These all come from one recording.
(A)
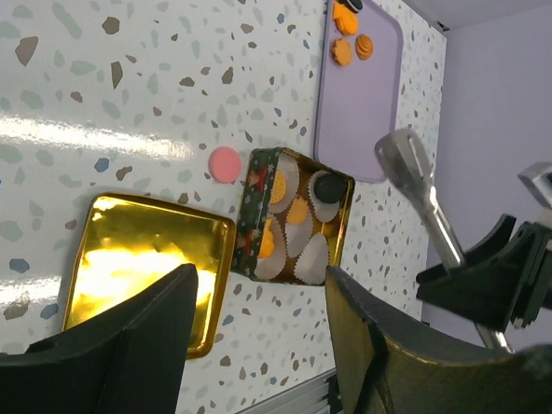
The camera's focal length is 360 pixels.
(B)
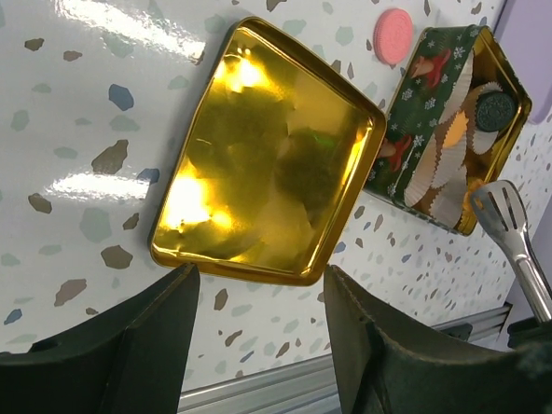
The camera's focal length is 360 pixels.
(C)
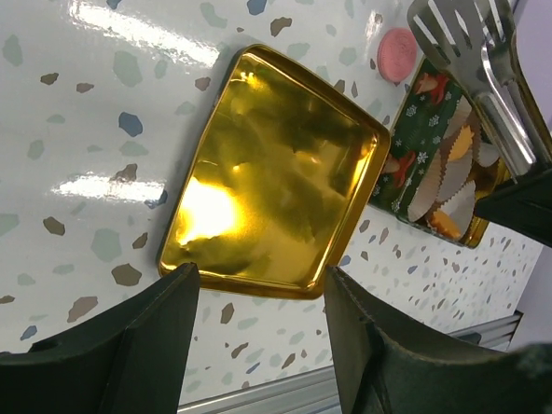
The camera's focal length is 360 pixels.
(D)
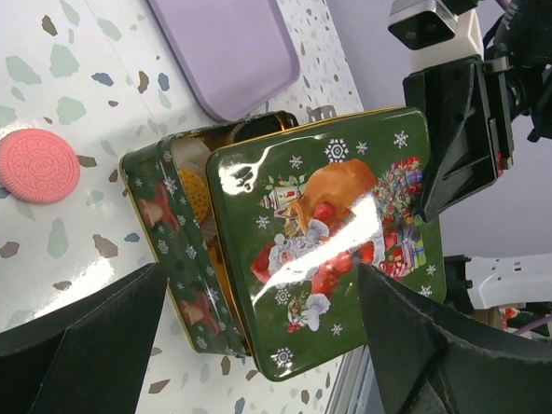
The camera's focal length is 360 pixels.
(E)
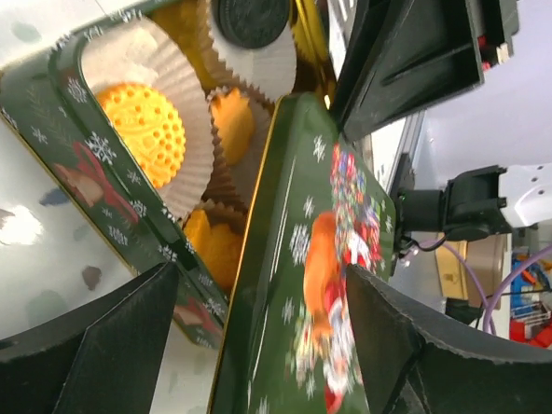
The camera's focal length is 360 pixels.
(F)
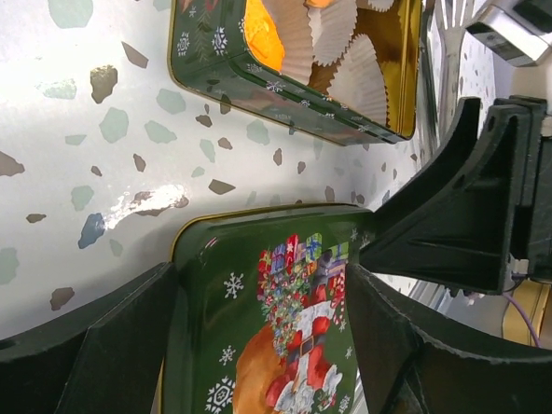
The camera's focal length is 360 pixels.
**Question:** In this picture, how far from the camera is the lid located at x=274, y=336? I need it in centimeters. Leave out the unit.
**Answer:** 18.9

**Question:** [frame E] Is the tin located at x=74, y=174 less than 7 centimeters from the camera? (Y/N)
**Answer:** N

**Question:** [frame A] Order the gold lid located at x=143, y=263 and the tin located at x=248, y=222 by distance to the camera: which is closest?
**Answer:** gold lid

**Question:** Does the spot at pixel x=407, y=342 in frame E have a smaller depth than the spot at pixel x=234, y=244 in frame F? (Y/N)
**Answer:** Y

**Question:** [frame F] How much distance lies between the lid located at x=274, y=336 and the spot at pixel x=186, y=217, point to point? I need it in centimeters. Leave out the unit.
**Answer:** 7.8

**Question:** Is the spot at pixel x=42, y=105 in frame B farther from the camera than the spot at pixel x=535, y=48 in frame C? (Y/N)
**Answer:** N

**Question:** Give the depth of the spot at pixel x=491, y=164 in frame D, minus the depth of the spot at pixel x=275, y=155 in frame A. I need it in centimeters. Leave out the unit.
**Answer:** -16.3

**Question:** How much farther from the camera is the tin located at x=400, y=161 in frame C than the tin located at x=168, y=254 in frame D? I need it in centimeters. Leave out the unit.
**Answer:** 7.3

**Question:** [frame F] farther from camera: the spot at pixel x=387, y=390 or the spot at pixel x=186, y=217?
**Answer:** spot at pixel x=186, y=217

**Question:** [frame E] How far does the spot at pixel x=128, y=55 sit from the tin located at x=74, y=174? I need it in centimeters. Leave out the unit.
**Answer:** 5.9

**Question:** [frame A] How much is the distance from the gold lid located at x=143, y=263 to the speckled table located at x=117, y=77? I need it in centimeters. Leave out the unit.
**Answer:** 19.3

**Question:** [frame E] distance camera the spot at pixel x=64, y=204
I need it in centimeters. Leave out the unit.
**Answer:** 15.0

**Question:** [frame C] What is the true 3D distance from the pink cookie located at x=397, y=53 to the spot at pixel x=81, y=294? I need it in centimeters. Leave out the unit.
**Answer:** 31.4

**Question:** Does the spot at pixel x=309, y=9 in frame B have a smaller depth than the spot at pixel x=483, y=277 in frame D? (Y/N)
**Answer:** Y

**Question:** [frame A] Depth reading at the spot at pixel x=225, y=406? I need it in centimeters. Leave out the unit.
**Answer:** 48.9

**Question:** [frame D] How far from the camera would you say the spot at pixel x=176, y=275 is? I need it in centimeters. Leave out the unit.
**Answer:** 26.5

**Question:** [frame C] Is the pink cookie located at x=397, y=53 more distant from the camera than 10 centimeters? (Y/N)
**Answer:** Y

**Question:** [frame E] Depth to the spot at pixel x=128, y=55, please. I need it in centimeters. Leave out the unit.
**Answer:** 15.7

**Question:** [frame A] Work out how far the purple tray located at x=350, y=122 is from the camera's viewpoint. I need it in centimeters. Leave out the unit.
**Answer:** 61.9

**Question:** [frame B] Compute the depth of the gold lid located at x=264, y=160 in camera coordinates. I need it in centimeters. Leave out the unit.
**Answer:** 28.3

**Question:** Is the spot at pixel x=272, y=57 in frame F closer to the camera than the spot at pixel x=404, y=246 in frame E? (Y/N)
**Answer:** Y

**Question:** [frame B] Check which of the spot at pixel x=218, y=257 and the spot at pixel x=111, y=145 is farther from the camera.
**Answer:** spot at pixel x=218, y=257

